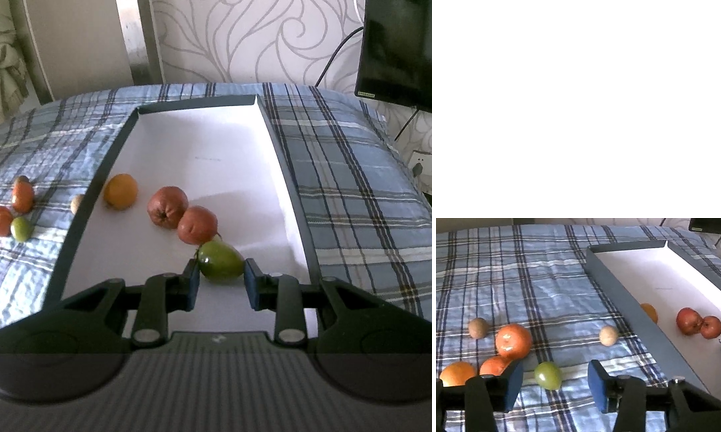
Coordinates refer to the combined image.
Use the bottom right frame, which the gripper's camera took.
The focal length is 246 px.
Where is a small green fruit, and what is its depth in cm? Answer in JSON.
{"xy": [547, 375], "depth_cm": 23.0}
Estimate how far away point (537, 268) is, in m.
0.40
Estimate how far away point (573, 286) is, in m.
0.37
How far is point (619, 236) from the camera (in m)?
0.50
